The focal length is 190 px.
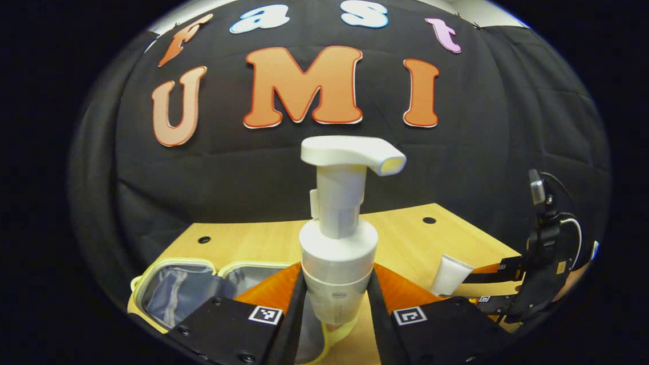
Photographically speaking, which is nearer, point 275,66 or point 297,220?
point 275,66

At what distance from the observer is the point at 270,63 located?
1.520 ft

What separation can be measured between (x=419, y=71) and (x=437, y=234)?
2.284ft

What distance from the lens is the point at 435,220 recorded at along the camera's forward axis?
646 mm

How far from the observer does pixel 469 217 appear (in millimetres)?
783

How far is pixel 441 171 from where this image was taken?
67.1cm

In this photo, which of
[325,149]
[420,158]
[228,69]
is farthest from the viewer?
[420,158]

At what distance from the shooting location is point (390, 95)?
539mm

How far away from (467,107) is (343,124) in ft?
1.877

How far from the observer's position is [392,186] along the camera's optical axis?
0.694 m

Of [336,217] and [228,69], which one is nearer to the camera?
[336,217]

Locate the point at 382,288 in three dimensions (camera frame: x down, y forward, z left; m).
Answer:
(0.076, 0.093, -0.035)

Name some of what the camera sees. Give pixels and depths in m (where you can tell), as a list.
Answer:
- open yellow suitcase (173,291)
- tube (449,274)
- white pump bottle (339,243): 0.094 m

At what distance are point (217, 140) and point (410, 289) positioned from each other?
69.1 centimetres

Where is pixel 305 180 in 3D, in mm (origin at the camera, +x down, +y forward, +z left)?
(-8, 648, 68)

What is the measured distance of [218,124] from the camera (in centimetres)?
53.8

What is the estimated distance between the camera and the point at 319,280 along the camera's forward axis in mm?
101

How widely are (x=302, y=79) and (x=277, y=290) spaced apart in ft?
1.989
